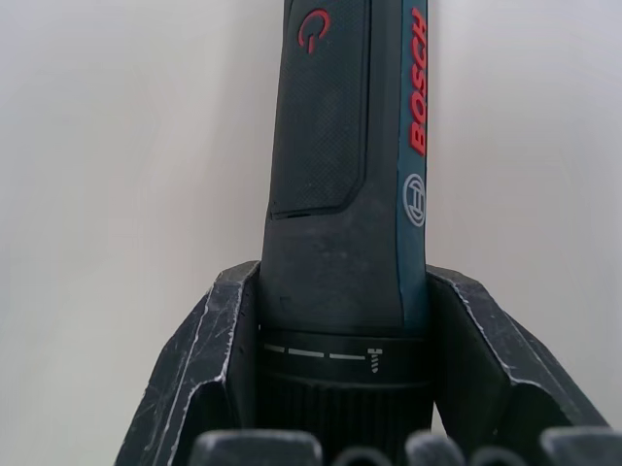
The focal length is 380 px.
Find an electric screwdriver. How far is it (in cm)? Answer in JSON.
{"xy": [344, 376], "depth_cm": 7.0}
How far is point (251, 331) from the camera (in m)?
0.07
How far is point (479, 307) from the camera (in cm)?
6.8
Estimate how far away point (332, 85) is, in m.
0.08
